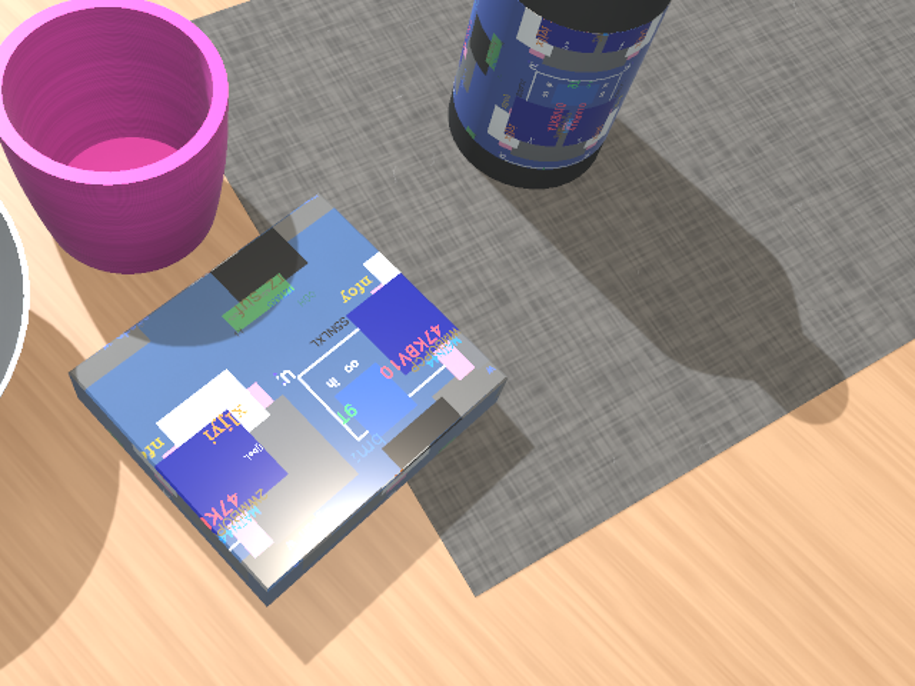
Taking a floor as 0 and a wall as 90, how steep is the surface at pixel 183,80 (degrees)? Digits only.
86
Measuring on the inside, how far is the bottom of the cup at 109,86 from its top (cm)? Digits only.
6.8
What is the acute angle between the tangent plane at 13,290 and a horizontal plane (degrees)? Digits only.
63
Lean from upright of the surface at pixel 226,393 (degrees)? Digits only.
90
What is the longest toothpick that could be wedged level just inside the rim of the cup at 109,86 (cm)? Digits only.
6.7
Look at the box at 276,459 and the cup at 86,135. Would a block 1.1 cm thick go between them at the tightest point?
yes
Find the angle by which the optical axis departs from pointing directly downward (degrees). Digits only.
27
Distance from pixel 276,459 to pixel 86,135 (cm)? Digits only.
15.6
